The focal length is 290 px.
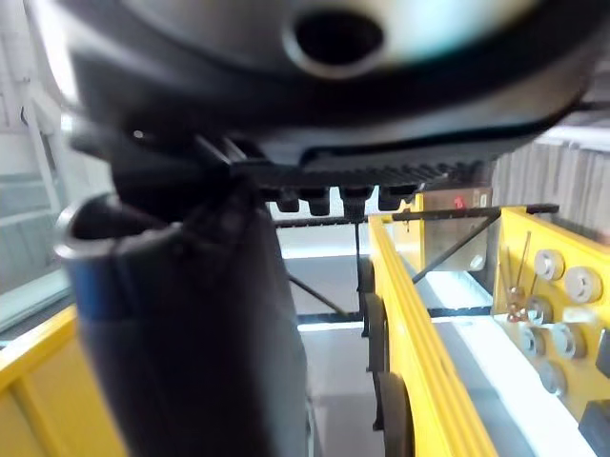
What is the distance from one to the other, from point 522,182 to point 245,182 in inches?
64.56

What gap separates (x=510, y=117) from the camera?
0.172 ft

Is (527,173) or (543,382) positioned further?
(527,173)

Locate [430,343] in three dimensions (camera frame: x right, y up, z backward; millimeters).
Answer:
(190, -176, -465)

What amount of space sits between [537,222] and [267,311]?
116.7cm

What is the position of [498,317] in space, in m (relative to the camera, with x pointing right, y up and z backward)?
(0.773, -0.346, -1.199)

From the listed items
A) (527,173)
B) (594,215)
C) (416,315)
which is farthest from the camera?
(527,173)

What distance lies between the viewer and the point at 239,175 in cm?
6.3

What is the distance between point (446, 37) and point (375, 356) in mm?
800

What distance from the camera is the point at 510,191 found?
1446 mm

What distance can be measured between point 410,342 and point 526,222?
2.612 ft

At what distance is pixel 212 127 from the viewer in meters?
0.052

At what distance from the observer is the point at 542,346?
3.041ft

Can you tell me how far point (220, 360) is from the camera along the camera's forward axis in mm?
55

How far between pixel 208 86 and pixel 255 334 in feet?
0.157

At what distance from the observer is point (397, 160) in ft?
0.203

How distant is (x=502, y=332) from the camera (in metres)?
1.169

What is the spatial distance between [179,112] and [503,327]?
141.4cm

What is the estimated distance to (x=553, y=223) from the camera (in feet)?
3.811

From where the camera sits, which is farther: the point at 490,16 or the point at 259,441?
the point at 259,441

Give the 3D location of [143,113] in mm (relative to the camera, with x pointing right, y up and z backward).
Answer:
(-30, 21, -50)

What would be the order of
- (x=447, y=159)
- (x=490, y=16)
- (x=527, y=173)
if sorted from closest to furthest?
(x=490, y=16)
(x=447, y=159)
(x=527, y=173)
